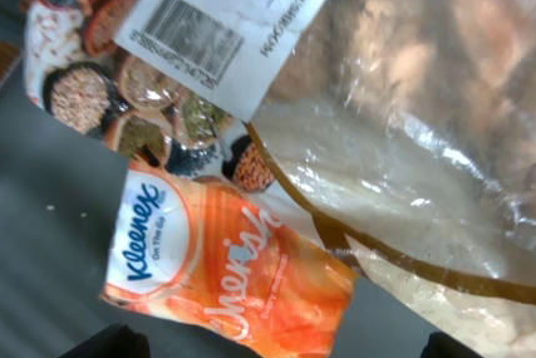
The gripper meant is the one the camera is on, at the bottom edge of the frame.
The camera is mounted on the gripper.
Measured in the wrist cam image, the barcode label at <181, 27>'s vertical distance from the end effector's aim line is 6.8 cm up.
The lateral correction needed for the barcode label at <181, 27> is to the left.
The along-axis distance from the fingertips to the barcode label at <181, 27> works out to 3.5 cm.
